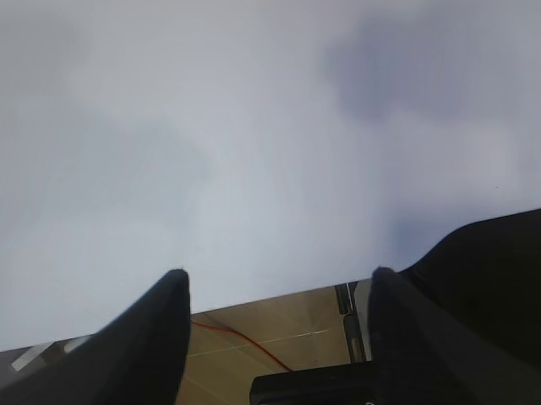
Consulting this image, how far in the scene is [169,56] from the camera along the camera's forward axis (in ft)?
0.963

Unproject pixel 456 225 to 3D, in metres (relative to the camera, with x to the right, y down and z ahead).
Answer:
(0.126, 0.025, 0.286)

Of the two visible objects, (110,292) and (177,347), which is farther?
(110,292)

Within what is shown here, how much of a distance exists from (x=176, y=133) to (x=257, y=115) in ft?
0.197

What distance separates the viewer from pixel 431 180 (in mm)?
285

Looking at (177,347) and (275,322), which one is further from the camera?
(275,322)

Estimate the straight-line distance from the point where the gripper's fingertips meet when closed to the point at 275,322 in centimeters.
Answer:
113.0

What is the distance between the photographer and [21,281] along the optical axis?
0.321 m

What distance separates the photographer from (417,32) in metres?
0.276

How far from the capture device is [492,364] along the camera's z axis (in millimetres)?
72

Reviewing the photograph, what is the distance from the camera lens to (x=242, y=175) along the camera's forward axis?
29.7cm

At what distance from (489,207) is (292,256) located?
13.8 cm

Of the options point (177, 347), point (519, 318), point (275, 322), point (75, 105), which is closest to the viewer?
point (177, 347)

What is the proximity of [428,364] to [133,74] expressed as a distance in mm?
277

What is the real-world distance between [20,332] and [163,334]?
0.972 ft

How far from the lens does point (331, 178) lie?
0.291 meters

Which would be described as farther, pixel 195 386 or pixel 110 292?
pixel 195 386

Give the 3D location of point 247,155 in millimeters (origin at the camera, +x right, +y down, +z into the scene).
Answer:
(-17, -23, 295)

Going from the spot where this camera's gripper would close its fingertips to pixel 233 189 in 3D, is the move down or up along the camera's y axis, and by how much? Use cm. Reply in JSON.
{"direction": "up", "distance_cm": 3.1}

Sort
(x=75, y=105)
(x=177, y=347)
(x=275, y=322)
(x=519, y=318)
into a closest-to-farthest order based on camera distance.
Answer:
(x=177, y=347) < (x=519, y=318) < (x=75, y=105) < (x=275, y=322)

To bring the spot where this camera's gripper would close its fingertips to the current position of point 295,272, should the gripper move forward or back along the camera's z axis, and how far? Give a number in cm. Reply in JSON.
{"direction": "forward", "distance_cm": 17.9}

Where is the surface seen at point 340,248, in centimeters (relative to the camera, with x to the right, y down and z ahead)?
(4.9, 4.3, 29.5)

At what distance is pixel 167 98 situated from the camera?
0.296 m

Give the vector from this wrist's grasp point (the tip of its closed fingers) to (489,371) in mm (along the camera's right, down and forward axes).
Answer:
(34, -1, -51)

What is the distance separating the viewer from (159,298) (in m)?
0.098

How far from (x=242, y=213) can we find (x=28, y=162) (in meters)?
0.164

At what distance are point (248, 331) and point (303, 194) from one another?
1.004 metres
